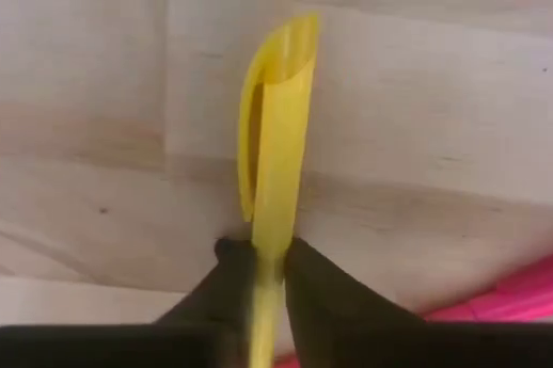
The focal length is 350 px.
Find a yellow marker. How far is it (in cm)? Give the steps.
Location: (271, 139)
Edge pixels: (238, 192), (297, 200)
Span in pixels = √((297 − 238)² + (200 − 192)²) = 60 px
Physical span ≈ 1.6 cm
Distance from the camera = focal length × physical span / span in pixels = 350 × 1.6 / 60 = 9.3 cm
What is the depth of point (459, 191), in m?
0.094
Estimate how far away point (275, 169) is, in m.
0.090
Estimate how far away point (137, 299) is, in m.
0.118
